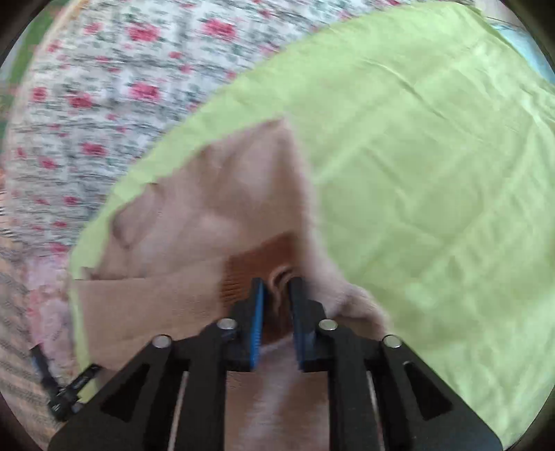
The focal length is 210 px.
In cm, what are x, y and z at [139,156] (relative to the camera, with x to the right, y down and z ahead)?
(-23.7, -12.5, 30.2)

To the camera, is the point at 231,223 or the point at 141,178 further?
the point at 141,178

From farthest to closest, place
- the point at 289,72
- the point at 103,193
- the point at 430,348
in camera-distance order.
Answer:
1. the point at 103,193
2. the point at 289,72
3. the point at 430,348

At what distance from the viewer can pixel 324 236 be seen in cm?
15.5

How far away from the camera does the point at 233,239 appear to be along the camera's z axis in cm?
19.2

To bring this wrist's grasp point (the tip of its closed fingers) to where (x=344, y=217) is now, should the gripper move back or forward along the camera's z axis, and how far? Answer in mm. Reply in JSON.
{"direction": "forward", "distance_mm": 22}

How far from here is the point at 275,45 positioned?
0.726 ft

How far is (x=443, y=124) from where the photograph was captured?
0.127 meters

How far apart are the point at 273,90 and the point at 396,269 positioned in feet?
0.767

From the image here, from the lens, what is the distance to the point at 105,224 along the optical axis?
0.319 metres

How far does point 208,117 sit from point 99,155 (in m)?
0.226

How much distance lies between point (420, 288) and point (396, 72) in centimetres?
22.1

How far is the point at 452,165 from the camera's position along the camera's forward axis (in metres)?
0.117

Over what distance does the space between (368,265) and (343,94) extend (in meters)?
0.171

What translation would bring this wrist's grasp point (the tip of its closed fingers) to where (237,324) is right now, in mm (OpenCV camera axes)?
(-17, 2, -50)

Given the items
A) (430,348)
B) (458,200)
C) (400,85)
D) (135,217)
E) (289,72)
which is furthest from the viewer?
(135,217)

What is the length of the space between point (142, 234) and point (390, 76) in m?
0.362

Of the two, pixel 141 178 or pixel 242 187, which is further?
pixel 141 178

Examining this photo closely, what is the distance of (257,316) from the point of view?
3.40 inches

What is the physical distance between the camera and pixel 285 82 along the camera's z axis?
216 millimetres

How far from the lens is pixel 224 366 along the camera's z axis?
6.1 cm

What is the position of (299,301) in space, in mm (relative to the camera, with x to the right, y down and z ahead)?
(11, 33, 93)

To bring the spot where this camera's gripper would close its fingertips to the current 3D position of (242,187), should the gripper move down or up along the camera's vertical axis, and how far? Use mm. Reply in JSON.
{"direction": "up", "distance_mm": 74}

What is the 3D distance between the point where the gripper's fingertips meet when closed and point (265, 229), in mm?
58

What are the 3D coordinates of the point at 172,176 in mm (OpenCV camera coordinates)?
(-139, -70, 257)

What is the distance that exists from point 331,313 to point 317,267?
3.0 centimetres

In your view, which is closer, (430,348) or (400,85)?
(430,348)
